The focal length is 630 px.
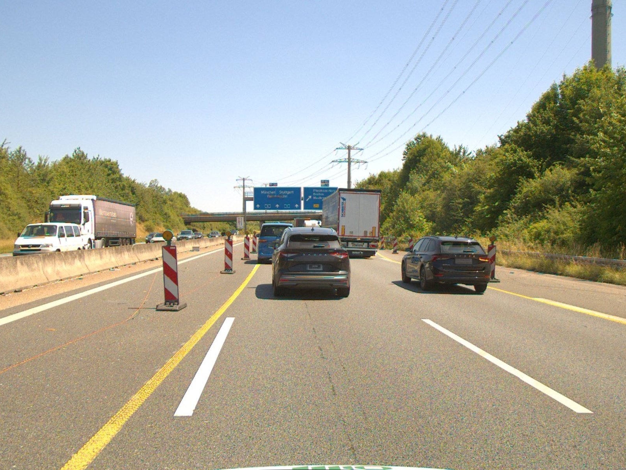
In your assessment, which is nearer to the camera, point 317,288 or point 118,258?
point 317,288

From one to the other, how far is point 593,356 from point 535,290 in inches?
393

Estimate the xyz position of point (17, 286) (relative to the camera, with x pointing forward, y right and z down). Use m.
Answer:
(15.39, -7.21, 1.20)

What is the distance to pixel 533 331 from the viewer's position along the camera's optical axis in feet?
33.5

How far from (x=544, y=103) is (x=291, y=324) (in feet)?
140

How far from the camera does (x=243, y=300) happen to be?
14.0 m

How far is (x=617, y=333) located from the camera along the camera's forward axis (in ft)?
33.4

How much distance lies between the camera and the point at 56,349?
8.16m

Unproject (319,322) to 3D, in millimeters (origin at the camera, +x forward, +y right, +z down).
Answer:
(10788, 110, 1428)

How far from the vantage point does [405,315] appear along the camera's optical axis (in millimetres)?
12030

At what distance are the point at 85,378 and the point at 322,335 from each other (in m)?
3.83

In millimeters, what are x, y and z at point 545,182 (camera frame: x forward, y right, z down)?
(40235, 14816, -3165)

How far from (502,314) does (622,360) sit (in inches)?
165

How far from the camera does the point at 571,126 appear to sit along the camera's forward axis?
45.2 meters

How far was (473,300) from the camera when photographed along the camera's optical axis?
49.1 ft

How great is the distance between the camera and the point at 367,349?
8366 millimetres

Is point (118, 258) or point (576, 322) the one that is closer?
point (576, 322)

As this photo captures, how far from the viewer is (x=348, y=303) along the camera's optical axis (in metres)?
13.7

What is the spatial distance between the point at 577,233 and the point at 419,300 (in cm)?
2197

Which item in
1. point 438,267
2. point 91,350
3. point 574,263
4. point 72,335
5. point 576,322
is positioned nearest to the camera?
point 91,350

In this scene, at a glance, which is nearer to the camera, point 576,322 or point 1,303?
point 576,322

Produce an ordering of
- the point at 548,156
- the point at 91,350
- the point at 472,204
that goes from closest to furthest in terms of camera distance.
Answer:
the point at 91,350, the point at 548,156, the point at 472,204

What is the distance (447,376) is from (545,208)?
115ft
